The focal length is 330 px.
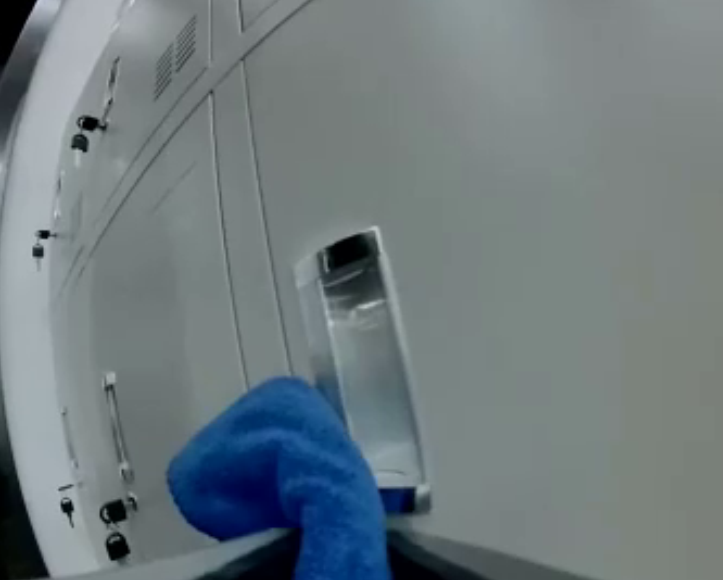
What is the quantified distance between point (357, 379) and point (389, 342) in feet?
0.068

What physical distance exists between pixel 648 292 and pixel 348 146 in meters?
0.124

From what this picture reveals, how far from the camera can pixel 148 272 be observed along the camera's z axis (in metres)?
0.231

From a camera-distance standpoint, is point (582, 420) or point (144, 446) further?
point (144, 446)

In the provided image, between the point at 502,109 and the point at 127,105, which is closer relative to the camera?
the point at 502,109

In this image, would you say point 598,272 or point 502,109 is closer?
point 598,272

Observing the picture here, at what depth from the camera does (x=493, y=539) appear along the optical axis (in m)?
0.090

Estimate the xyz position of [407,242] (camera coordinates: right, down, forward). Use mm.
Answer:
(17, -18, 124)

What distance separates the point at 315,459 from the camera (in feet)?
0.301

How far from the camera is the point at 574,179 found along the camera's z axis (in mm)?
97

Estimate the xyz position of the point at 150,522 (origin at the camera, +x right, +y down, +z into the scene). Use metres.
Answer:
(-0.199, 0.207, 0.220)

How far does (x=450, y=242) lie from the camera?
11.6 cm

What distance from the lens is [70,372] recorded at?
15.02 inches

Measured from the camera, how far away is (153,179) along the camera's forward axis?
0.803 ft

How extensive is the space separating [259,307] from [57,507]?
629mm

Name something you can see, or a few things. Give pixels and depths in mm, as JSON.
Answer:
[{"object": "handle", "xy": [368, 361], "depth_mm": 125}, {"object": "cloth", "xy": [326, 576], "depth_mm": 66}]

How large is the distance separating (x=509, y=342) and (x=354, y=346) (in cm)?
5.8

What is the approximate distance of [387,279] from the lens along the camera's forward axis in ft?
0.413
